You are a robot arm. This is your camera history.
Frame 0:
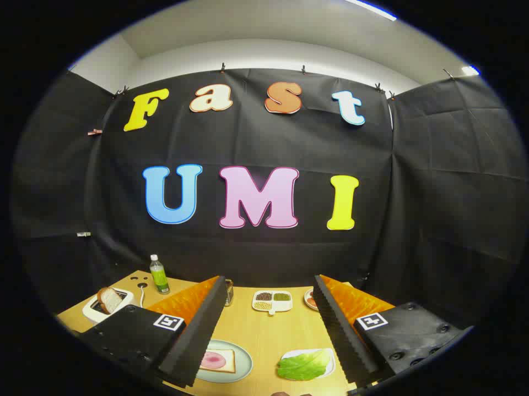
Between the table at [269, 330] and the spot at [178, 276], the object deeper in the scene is the spot at [178, 276].
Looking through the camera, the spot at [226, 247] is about 0.815 meters away.
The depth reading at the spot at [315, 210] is 0.839 meters.
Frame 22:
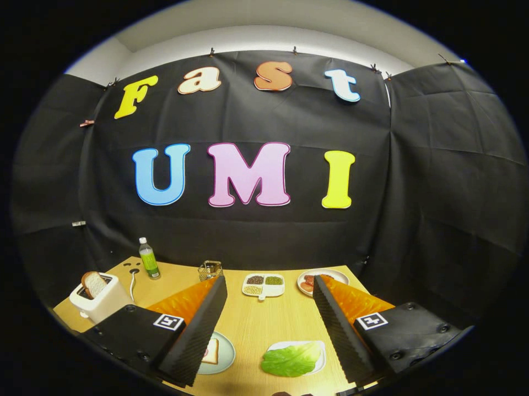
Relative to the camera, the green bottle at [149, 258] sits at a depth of 0.598 meters.
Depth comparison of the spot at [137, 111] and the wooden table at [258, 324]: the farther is the spot at [137, 111].
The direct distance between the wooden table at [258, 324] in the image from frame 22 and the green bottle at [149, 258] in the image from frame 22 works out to 0.518 meters.
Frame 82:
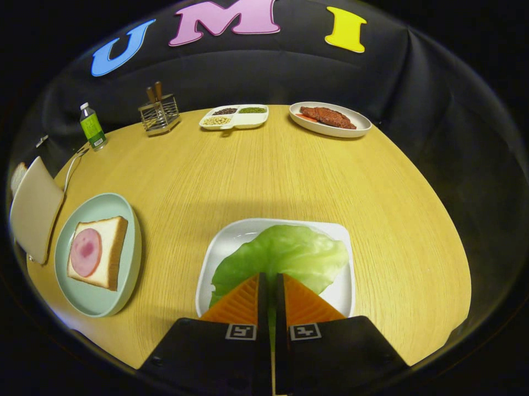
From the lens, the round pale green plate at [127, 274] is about 0.121 meters away.
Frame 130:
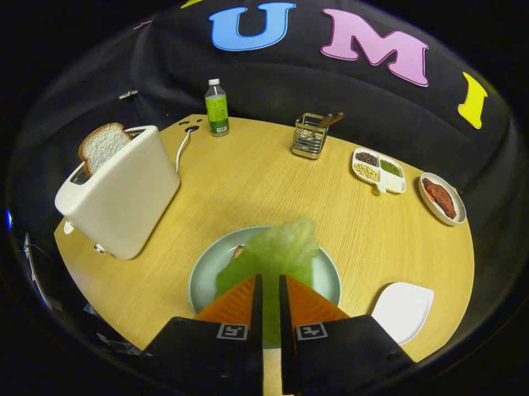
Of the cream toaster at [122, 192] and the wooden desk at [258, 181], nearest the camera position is the cream toaster.
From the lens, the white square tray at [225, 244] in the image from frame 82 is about 0.174 meters away.
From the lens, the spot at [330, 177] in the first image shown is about 0.849 meters away.
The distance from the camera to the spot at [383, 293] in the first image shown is 0.729 meters.
